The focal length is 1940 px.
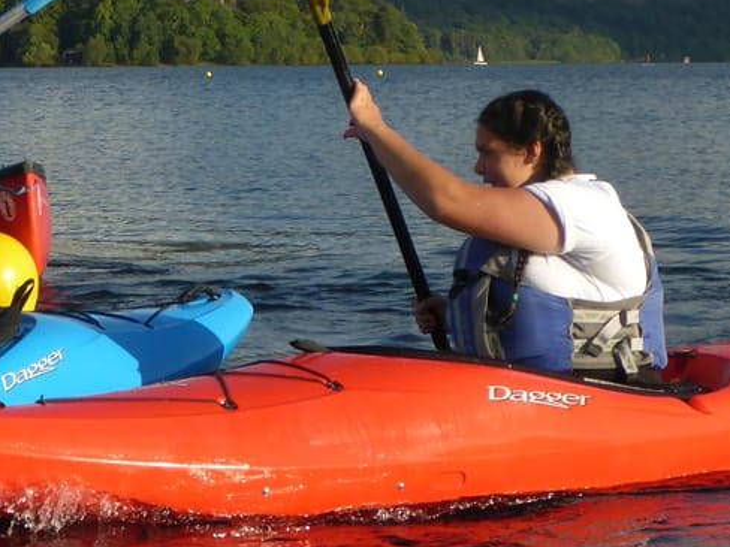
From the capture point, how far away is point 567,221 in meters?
5.91

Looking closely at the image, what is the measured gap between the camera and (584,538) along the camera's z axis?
6.07m

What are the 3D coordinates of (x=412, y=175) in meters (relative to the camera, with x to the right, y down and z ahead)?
(0.13, -0.28, 5.60)

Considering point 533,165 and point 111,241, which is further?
point 111,241

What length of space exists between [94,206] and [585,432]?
1362 centimetres

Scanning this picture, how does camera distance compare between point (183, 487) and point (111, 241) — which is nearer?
point (183, 487)

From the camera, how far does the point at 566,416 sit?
629cm

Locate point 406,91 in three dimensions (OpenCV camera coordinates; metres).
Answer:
(1.42, -6.33, 68.17)

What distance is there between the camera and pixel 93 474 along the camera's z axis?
5539mm

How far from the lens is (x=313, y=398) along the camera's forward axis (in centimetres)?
597

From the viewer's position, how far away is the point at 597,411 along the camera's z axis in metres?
6.35

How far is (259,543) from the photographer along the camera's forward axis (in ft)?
19.1

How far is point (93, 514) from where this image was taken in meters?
5.73

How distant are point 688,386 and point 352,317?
15.1ft

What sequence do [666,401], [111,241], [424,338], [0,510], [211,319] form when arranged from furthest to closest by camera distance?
[111,241], [424,338], [211,319], [666,401], [0,510]

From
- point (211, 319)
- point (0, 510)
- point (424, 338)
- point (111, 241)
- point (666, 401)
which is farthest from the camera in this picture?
point (111, 241)

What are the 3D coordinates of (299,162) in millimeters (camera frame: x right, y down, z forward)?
(-899, -1540, 26907)

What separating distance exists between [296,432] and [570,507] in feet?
3.43

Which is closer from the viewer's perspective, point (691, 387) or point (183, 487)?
point (183, 487)

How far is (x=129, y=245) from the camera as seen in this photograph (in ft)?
51.0

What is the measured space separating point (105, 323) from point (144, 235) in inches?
344

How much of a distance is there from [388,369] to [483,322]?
1.20ft

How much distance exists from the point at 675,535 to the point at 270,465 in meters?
1.31
